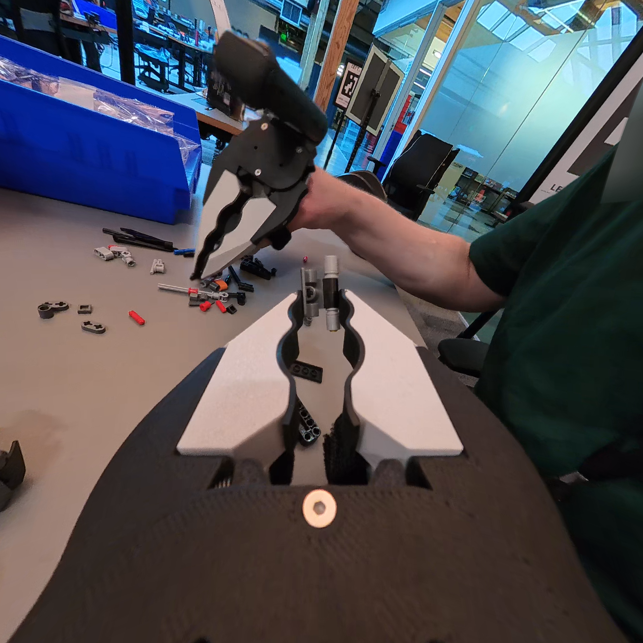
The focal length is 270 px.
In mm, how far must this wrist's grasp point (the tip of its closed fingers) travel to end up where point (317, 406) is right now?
113

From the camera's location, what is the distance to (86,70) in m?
0.368

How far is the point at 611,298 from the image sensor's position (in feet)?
0.752

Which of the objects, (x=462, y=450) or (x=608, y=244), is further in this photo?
(x=608, y=244)

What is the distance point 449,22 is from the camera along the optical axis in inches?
147.81

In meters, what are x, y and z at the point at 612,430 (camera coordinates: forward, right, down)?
(0.216, 0.234, 0.087)

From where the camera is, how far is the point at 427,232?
36.8 cm

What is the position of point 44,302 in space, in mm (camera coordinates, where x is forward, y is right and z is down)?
(205, -210, -15)

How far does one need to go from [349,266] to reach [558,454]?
336 millimetres

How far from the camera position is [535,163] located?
2003 mm

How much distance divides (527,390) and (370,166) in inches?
201.39

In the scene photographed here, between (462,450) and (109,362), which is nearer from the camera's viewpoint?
(462,450)

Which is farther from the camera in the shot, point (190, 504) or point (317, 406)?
point (317, 406)

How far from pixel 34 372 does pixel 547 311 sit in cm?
43.7

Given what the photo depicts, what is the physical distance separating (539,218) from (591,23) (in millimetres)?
4443

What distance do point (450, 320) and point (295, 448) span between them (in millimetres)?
2244

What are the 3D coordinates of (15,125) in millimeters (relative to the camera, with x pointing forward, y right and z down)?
(247, -280, -180)

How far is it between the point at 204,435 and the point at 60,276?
0.260 m

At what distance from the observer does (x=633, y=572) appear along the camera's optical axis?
0.193 metres

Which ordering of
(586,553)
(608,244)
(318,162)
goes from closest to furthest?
(586,553), (608,244), (318,162)

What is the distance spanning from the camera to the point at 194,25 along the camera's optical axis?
4308 mm

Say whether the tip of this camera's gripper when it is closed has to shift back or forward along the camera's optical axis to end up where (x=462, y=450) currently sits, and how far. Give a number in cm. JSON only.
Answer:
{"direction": "back", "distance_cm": 8.9}

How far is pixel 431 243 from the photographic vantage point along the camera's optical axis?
1.202 feet

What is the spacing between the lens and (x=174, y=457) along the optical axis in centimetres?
6.1

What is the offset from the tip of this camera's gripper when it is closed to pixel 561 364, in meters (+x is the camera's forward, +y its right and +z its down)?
(0.105, 0.229, 0.056)

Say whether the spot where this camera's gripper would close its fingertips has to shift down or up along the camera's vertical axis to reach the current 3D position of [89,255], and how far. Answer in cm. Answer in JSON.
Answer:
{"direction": "up", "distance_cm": 4.7}

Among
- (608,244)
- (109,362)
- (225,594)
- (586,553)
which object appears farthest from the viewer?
(608,244)
